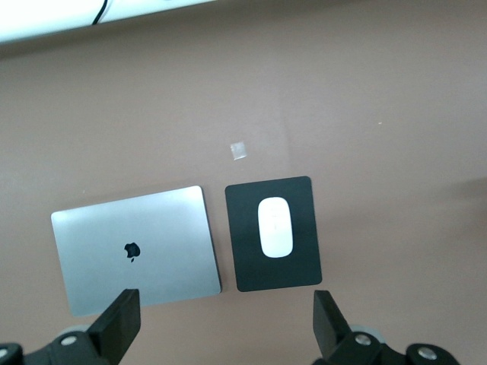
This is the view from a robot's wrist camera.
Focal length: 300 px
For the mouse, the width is 6.1 centimetres.
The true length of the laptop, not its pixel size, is 30.6 centimetres.
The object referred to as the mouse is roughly 11.5 centimetres long.
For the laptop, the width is 20.8 centimetres.
